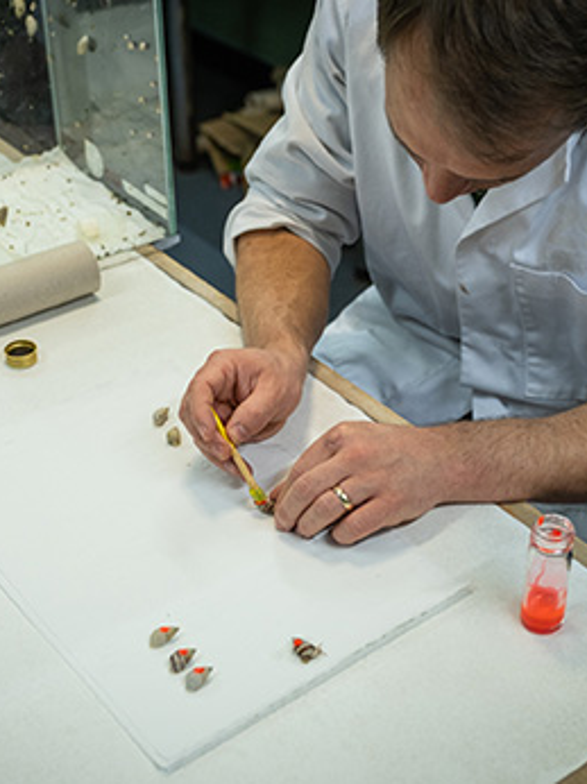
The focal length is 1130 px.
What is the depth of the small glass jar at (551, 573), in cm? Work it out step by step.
Opposite edges: (556, 514), (540, 634)
Physical size ≈ 10.3 cm
Apparent size = sqrt((556 - 540)^2 + (634 - 514)^2) = 121 px
Distance from the camera = focal length * physical size / apparent size = 1130 * 10.3 / 121 = 96.2 cm
